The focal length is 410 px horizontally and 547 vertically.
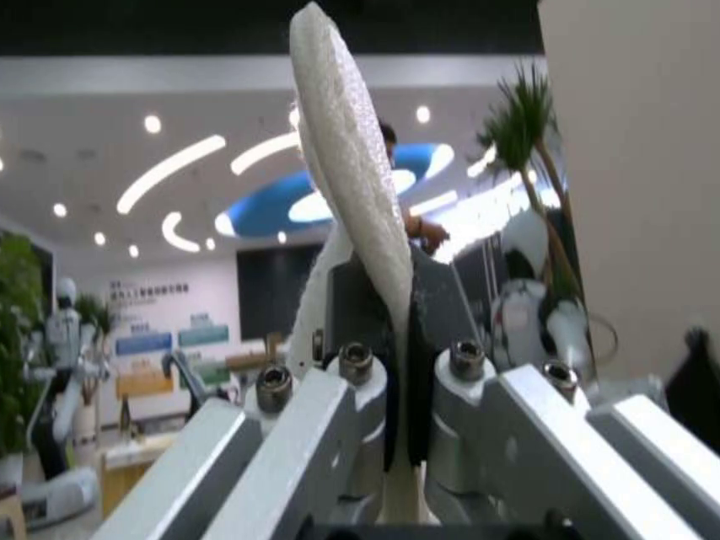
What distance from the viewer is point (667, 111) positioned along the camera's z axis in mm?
1794

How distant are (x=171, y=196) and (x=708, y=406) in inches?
211.58

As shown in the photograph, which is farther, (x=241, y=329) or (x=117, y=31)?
(x=241, y=329)

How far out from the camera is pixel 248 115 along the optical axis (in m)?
4.400

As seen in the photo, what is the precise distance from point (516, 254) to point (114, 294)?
597.4cm

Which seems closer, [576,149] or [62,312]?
[576,149]

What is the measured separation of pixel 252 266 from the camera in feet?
21.037

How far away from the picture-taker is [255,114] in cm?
439.6

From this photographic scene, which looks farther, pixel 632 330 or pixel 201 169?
pixel 201 169

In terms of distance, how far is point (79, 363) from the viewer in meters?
3.068

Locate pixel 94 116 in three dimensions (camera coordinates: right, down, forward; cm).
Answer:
(-258.3, -111.8, 386.8)

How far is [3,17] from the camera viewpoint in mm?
3587

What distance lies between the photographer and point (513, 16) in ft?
15.132

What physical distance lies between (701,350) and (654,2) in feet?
3.725

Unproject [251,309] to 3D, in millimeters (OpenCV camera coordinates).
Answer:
(-1660, 452, 6250)

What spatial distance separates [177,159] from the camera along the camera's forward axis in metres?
4.703

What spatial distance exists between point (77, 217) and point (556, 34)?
5611mm

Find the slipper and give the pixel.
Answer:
(356, 200)
